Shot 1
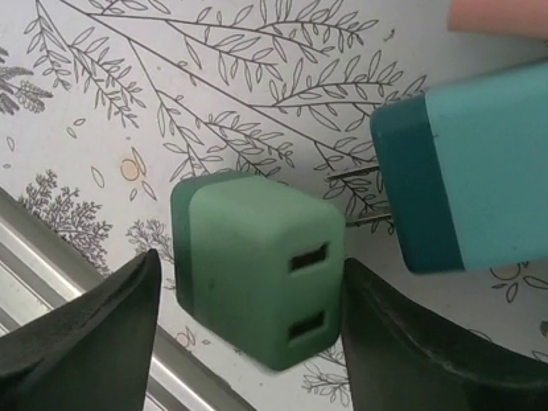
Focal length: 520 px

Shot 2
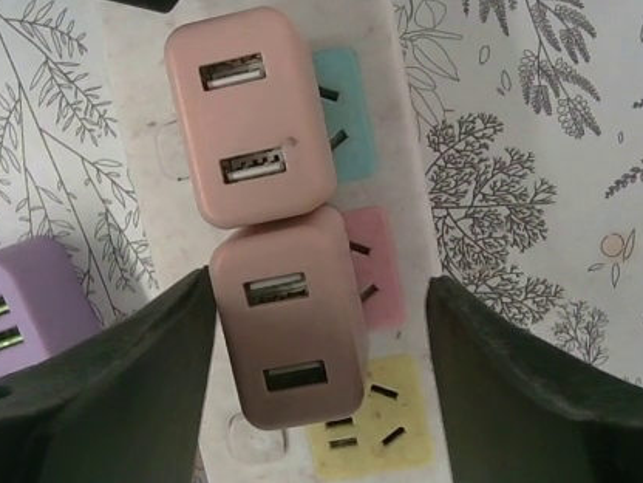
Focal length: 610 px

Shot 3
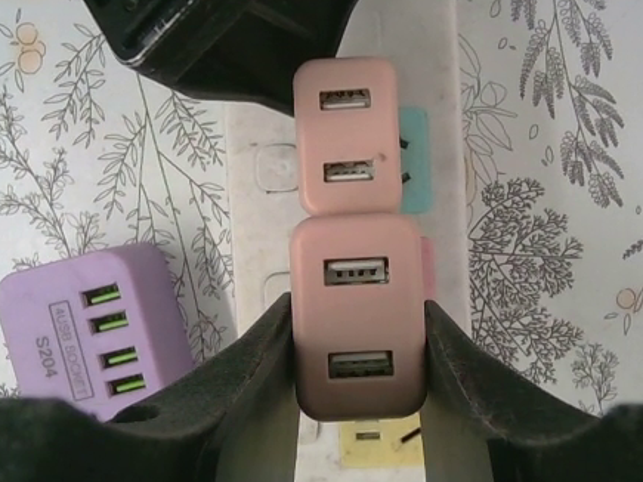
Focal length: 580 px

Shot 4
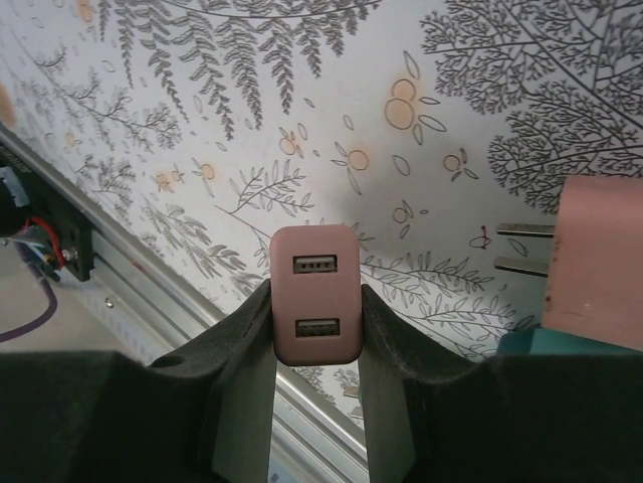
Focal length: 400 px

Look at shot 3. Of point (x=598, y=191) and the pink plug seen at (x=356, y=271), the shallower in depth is the pink plug seen at (x=356, y=271).
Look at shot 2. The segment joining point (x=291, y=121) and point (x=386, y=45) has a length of 52 mm.
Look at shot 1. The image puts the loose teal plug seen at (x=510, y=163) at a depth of 107 mm.
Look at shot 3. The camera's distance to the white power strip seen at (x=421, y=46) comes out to 184 mm.
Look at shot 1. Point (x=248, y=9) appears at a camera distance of 144 mm.
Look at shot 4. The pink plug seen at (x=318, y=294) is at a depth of 120 mm.
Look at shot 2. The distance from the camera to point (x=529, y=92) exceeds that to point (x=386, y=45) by 30 mm.
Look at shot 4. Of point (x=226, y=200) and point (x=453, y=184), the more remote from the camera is point (x=226, y=200).
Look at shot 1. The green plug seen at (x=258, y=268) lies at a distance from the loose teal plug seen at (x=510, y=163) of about 58 mm.
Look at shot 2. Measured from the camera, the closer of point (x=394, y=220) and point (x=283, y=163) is point (x=283, y=163).
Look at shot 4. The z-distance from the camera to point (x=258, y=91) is 165 mm.
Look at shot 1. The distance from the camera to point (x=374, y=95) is 139 mm.
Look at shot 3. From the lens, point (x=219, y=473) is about 67 mm away.
